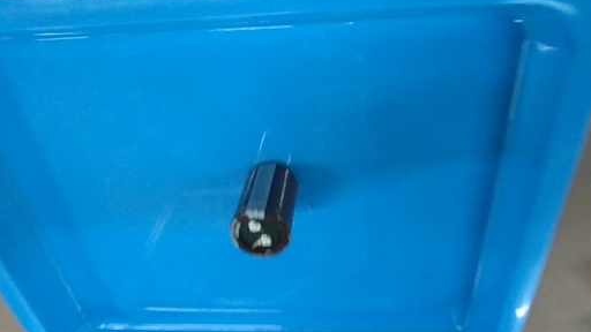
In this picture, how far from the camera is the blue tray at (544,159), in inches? ~8.4in.
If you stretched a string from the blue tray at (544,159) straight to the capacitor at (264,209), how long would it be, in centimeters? ~13.6cm.
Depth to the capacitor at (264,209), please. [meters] ~0.212m.
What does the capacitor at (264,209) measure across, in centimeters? ~2.8cm.
